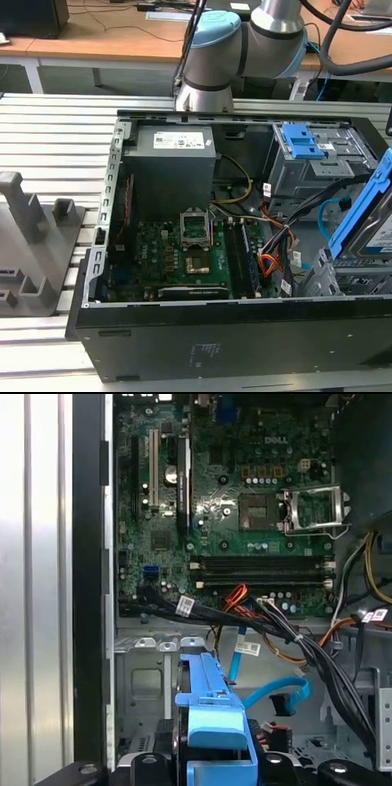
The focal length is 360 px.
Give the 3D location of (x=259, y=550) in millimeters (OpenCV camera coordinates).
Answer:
(71, -44, 404)

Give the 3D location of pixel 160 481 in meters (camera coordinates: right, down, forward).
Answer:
(-0.039, -0.122, 0.398)

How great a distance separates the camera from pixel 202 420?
0.408 meters

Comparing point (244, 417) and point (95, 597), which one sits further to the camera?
point (244, 417)

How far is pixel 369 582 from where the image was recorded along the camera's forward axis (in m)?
0.386

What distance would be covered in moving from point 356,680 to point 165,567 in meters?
0.231

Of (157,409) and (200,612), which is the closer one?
(200,612)

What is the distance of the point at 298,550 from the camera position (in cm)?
40.6

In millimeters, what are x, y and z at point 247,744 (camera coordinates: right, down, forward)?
(16, 49, 110)

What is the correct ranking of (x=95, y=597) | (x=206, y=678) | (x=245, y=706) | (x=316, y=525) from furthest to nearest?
(x=316, y=525) → (x=245, y=706) → (x=95, y=597) → (x=206, y=678)

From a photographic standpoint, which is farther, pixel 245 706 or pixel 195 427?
pixel 195 427

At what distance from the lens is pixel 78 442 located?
24.0cm

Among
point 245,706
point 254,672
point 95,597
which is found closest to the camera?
point 95,597

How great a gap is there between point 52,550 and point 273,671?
11.57 inches

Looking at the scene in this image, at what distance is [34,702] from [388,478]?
0.432 m

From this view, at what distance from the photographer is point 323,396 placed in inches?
13.74

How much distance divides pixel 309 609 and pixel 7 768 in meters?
0.393

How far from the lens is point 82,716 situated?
232 millimetres

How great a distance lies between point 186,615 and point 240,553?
117 mm

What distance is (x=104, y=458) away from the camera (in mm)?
244

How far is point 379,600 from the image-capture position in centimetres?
38.3

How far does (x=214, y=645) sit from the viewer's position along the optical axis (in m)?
0.350

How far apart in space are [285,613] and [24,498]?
32.8 cm
